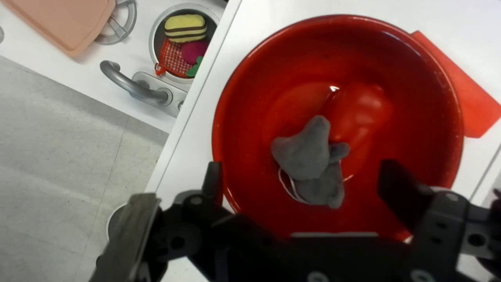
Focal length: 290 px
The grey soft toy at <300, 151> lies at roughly 21.0 cm from the camera.
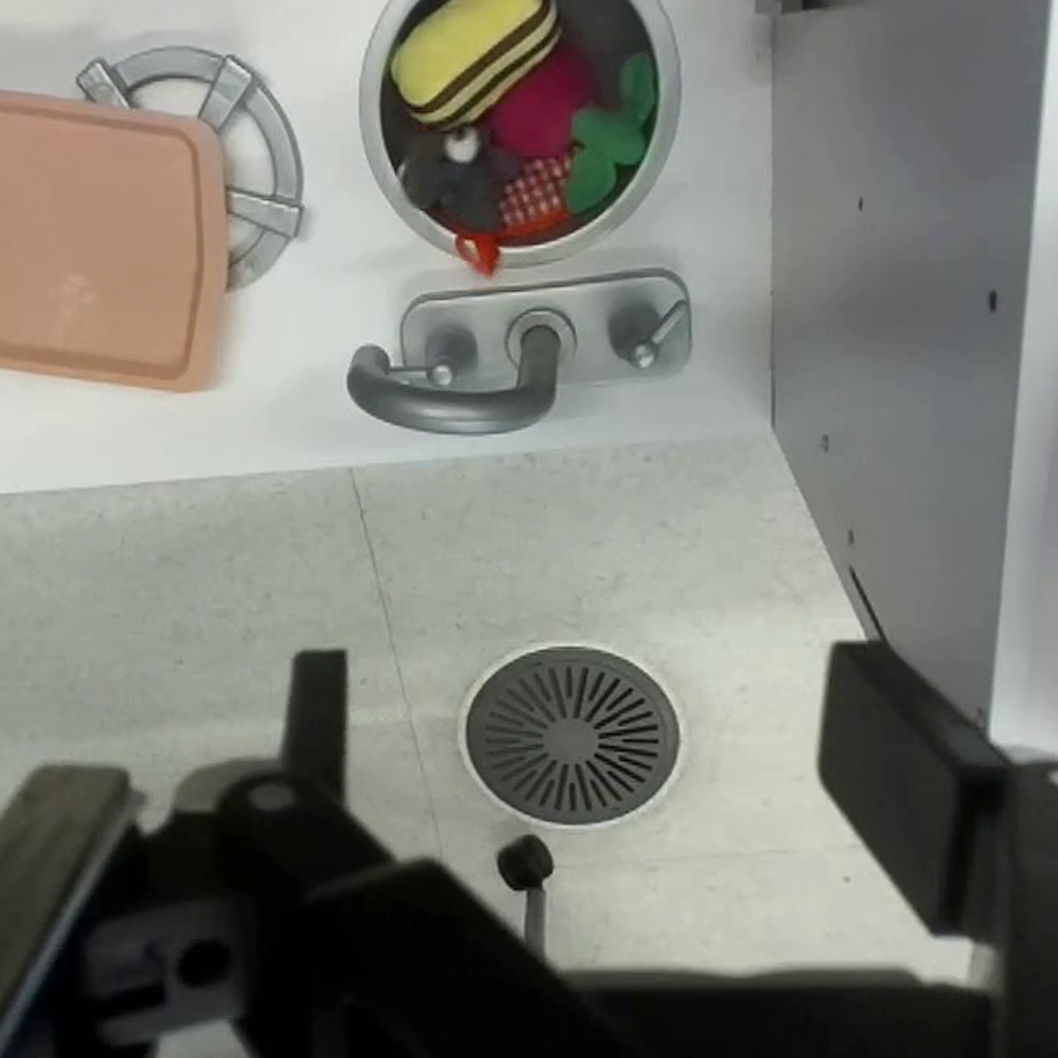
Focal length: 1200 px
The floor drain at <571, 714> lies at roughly 131.9 cm from the camera.
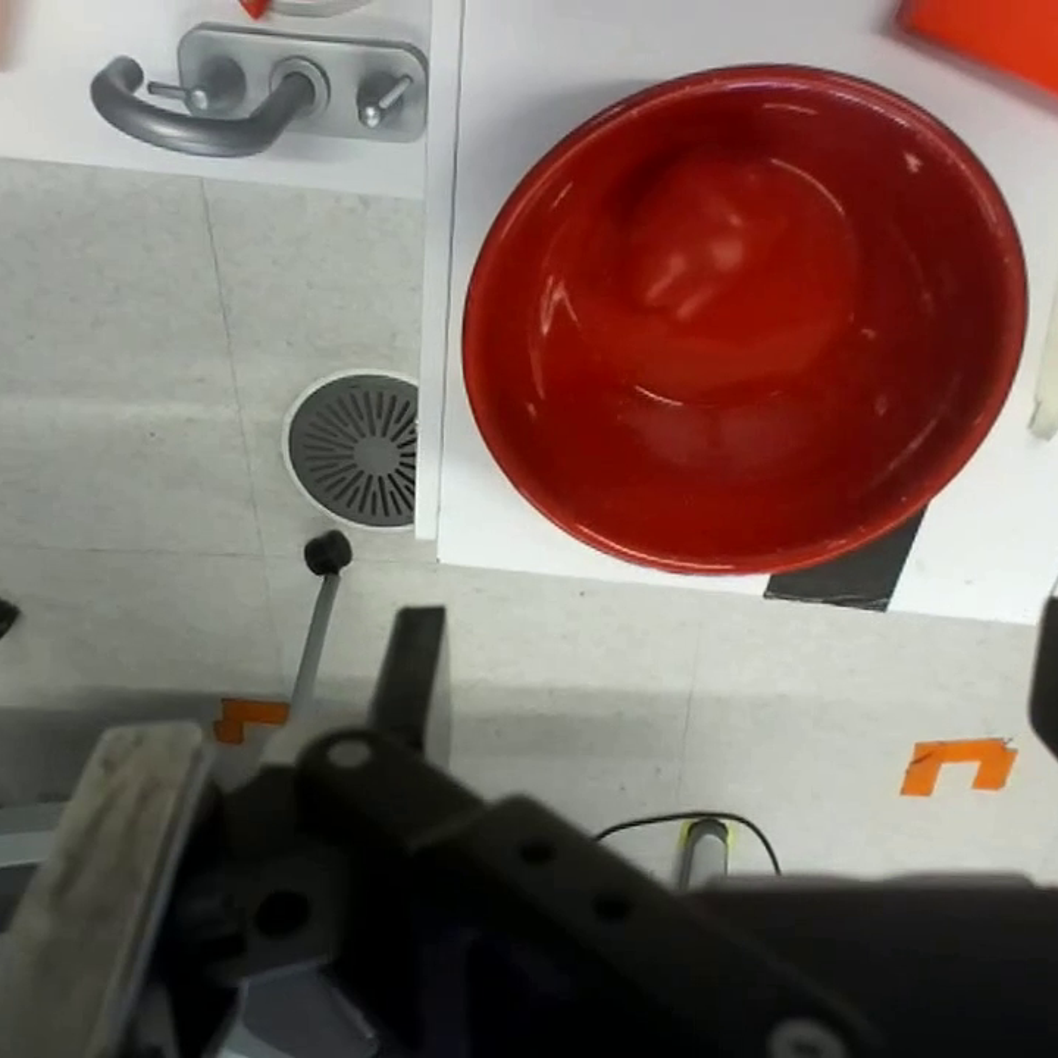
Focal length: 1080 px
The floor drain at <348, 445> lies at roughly 139.5 cm from the camera.
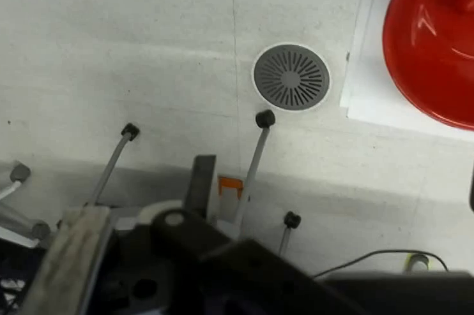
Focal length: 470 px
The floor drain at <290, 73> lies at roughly 140.9 cm from the camera.
